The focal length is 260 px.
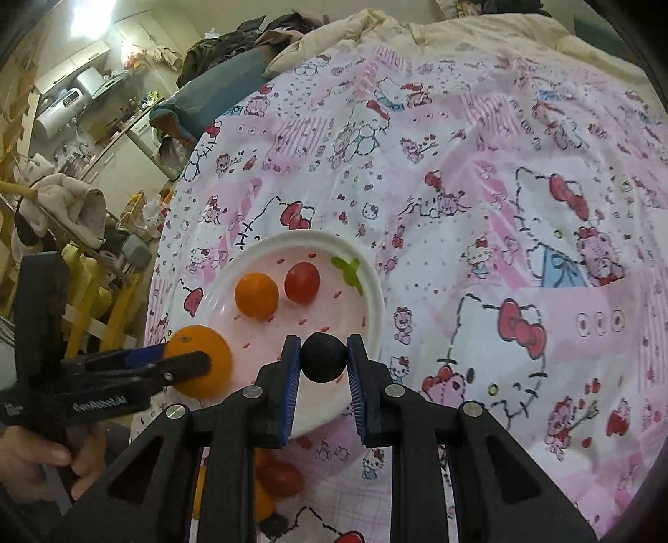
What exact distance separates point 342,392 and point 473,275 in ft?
0.42

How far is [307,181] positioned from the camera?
1.049 feet

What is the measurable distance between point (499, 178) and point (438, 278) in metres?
0.14

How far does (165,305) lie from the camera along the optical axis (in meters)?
0.30

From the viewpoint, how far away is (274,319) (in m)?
0.25

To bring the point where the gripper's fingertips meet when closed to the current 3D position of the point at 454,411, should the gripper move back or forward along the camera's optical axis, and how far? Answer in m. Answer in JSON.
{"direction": "back", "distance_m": 0.061}

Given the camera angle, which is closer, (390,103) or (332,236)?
(332,236)

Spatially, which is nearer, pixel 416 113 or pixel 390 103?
pixel 416 113

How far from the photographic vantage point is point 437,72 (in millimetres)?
359

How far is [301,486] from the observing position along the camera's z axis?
5.87 inches

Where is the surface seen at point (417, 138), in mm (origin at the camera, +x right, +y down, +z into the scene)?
(126, -187, 293)

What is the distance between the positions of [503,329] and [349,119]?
343 mm

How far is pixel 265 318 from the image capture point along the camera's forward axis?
24.5cm

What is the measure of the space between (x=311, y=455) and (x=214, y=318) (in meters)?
0.17

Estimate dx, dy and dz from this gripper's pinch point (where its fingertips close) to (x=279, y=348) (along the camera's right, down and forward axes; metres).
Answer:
(-0.041, 0.028, 0.098)

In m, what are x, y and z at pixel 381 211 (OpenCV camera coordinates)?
(0.057, -0.066, 0.247)

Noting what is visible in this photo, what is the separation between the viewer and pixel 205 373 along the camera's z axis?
6.62 inches

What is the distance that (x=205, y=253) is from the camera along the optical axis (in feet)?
1.01

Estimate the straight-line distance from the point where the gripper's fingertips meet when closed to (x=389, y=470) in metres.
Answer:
0.10

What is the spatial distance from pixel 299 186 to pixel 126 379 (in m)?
0.29

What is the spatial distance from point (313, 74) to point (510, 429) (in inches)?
26.16

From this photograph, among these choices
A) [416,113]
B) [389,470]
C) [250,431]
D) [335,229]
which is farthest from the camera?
[416,113]

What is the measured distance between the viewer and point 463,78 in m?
0.31

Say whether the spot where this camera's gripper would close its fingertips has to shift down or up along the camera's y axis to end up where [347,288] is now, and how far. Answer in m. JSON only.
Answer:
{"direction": "up", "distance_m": 0.027}

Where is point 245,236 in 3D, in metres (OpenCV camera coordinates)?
(-0.098, -0.052, 0.310)

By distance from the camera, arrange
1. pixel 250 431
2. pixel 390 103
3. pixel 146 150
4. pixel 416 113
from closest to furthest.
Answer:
pixel 250 431
pixel 416 113
pixel 390 103
pixel 146 150

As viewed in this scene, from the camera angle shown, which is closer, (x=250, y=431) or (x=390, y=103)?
(x=250, y=431)
